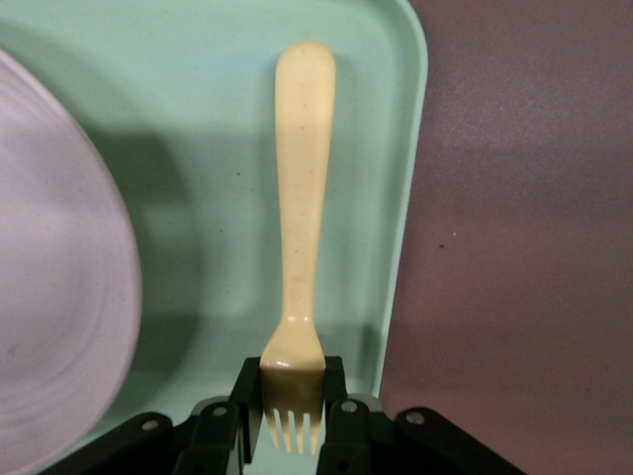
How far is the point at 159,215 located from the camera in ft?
0.53

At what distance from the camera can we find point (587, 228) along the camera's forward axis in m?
0.16

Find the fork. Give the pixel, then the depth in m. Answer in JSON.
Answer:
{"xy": [299, 238], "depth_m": 0.138}

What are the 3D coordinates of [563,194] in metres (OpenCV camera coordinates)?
(0.103, -0.019, 0.160)

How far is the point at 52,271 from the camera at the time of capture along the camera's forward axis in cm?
16.7

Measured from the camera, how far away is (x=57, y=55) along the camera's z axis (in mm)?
146

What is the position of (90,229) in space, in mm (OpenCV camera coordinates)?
(-98, -4, 163)

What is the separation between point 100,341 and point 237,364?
0.208ft

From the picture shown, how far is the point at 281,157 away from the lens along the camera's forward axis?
0.13m

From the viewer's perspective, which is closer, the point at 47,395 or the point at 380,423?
the point at 380,423

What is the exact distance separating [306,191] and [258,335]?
0.254 feet

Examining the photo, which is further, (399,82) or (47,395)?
(47,395)

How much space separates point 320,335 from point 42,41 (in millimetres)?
163

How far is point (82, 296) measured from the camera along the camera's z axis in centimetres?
17.0

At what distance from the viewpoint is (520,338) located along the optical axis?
0.581ft

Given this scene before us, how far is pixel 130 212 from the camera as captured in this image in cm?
16.2

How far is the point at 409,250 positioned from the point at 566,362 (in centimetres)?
9.5

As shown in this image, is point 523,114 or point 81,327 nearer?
point 523,114
